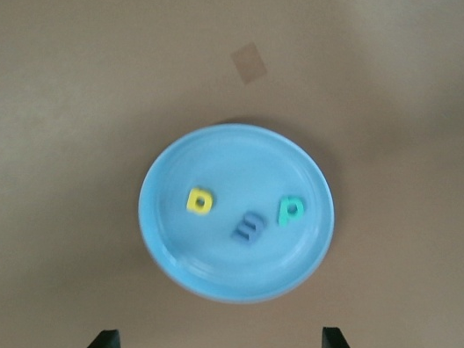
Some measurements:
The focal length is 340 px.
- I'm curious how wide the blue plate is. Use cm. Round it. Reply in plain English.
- The true width of the blue plate is 20 centimeters.
